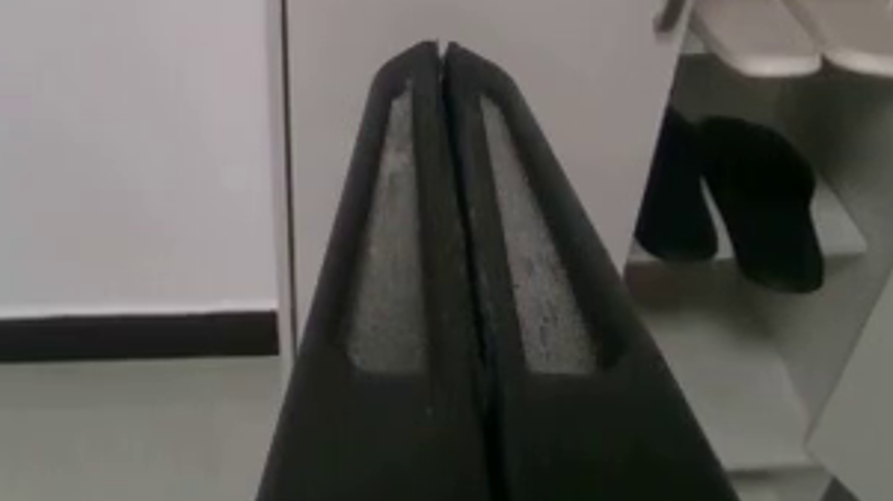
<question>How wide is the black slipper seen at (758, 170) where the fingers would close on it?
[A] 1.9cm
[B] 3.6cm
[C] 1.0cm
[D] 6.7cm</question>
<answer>D</answer>
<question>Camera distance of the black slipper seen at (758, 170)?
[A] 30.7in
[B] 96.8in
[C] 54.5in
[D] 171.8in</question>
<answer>A</answer>
